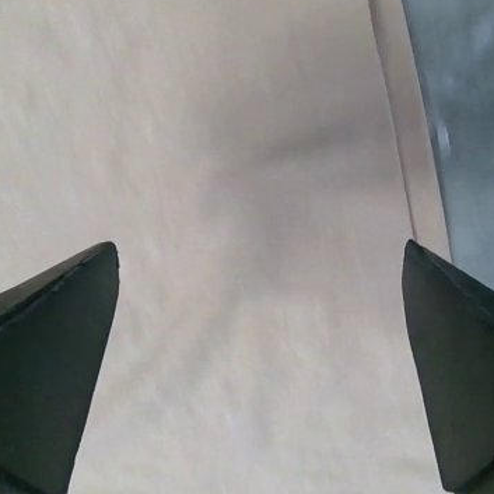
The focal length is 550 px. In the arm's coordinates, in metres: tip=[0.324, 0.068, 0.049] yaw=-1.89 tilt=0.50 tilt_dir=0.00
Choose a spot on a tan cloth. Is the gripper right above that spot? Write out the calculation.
Tan cloth: at (80, 51)
Where the gripper would land: (282, 198)
Gap right in the image: about -0.064 m
Gap up in the image: about 0.047 m
Image right, in the arm's axes = (cos(yaw), sin(yaw)) = (cos(-1.89), sin(-1.89)) = (-0.314, -0.949)
Image up, in the arm's axes = (-sin(yaw), cos(yaw)) = (0.949, -0.314)
Move = gap right * image right + gap up * image up = -0.064 * (-0.314, -0.949) + 0.047 * (0.949, -0.314) = (0.065, 0.046) m
New position = tip + move = (0.324, 0.068) + (0.065, 0.046) = (0.389, 0.114) m
Length of the move = sqrt(0.065^2 + 0.046^2) = 0.080 m
Lined up (within 0.02 m)? 0.080 >= 0.02, so no
